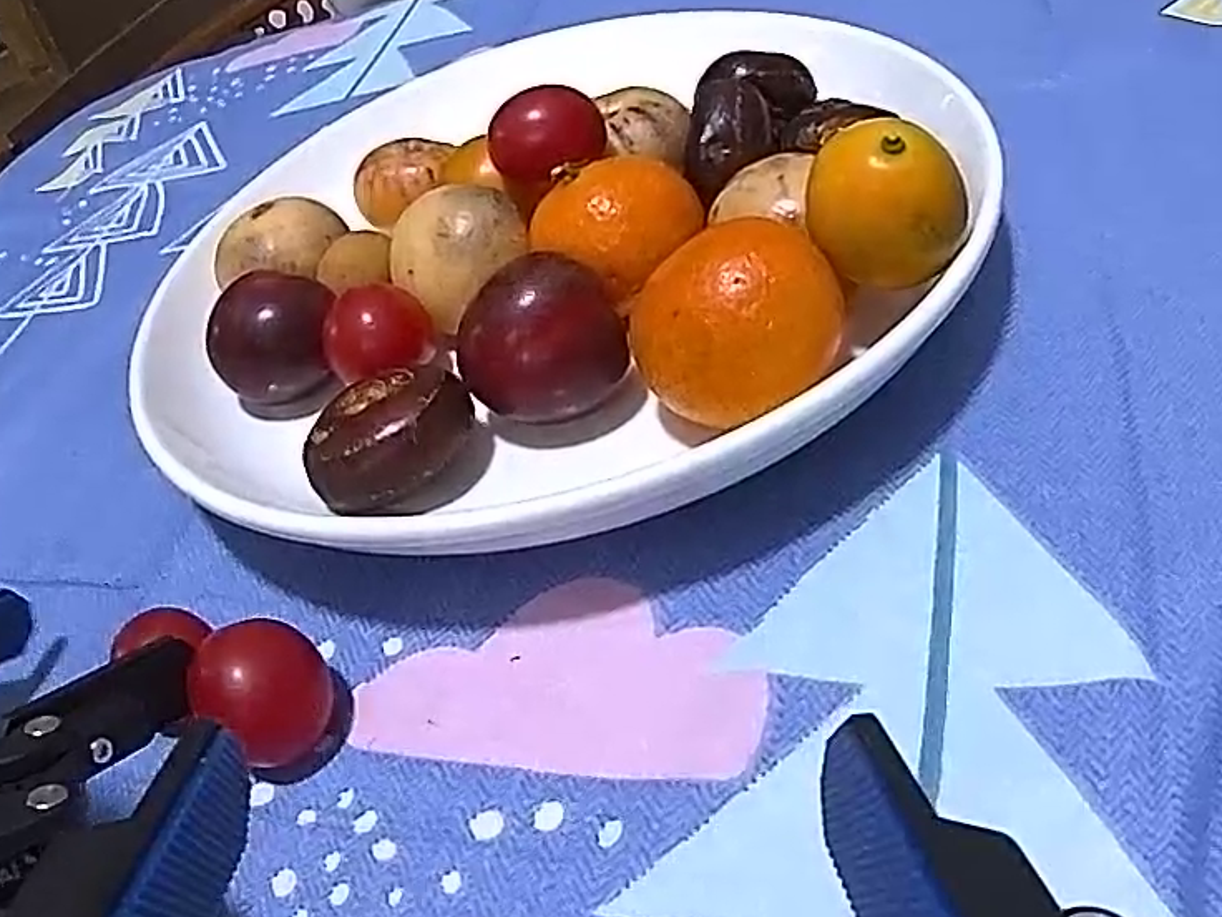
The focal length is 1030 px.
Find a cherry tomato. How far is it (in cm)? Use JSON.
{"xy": [261, 683], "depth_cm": 20.1}
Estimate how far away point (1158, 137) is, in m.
0.276
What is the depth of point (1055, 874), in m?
0.146
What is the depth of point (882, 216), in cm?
20.0
